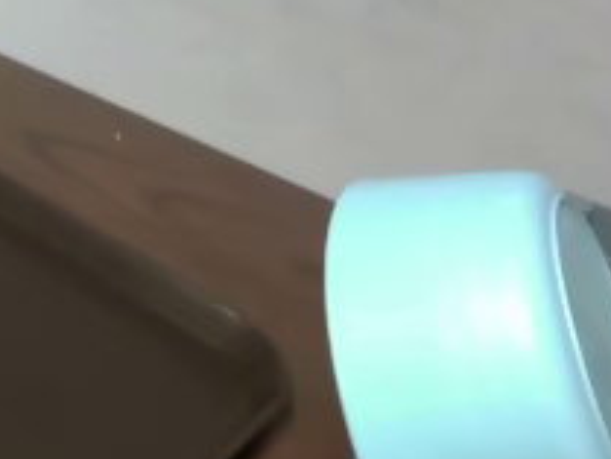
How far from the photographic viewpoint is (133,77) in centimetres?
66.4

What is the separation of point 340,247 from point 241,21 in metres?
0.41

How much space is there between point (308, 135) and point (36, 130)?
17.8 centimetres

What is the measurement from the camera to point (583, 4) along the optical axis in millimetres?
577

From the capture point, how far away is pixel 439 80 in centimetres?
60.9

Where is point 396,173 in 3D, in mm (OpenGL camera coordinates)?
(53, 35, -635)

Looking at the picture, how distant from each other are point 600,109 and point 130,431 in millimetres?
350

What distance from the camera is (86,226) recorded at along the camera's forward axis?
47.7cm

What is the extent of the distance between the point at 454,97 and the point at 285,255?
0.478 feet

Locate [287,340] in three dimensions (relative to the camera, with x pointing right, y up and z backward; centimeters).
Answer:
(-1.1, -5.5, -48.1)

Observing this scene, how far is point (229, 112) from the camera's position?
65.2cm

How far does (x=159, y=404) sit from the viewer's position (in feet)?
1.29

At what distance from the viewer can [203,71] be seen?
64.8 centimetres

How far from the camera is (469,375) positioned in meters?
0.22

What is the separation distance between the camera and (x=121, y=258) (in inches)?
18.40

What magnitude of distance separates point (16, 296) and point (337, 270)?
230 mm

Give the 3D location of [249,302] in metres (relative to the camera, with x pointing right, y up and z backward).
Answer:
(-0.030, -0.038, -0.500)
